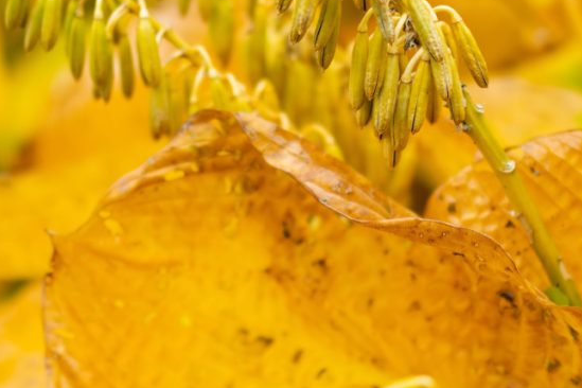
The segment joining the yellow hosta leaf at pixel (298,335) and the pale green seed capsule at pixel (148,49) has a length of 4.1 inches.
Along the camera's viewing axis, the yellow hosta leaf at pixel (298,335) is 23.5 inches out.
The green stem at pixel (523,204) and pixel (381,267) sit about 2.2 inches from each other.
